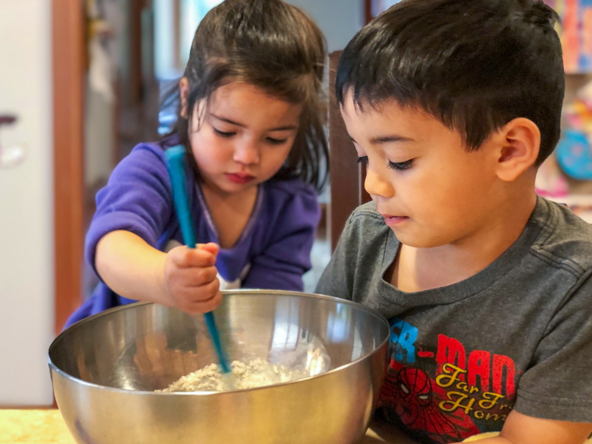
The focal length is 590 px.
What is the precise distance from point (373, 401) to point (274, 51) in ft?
1.82

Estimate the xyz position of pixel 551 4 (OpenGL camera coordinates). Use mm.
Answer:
(753, 642, -1732)

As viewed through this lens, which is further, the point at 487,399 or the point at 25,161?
the point at 25,161

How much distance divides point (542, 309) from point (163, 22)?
139 cm

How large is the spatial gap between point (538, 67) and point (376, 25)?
152mm

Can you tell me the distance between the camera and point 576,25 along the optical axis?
5.67ft

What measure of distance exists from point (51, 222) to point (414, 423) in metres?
1.32

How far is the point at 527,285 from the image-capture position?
58 cm

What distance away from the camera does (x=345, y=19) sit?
2303 millimetres

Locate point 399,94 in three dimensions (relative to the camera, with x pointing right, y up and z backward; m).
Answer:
(0.09, 0.11, -0.53)

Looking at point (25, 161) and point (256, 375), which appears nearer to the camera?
point (256, 375)

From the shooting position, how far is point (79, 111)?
1605mm

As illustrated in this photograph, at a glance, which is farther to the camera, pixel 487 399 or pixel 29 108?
pixel 29 108

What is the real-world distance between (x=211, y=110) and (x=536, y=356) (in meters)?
0.57

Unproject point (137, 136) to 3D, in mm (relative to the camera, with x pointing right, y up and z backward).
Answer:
(-449, 242, -1661)

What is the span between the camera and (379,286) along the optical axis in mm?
674

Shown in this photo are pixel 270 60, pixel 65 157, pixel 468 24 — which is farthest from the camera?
pixel 65 157

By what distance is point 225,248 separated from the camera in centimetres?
103

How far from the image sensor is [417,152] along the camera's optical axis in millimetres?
535

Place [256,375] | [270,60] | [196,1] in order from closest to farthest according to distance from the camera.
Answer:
1. [256,375]
2. [270,60]
3. [196,1]

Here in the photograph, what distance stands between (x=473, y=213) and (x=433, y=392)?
20 cm

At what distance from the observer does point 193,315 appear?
2.27 feet

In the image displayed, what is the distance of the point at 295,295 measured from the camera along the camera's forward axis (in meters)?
0.68
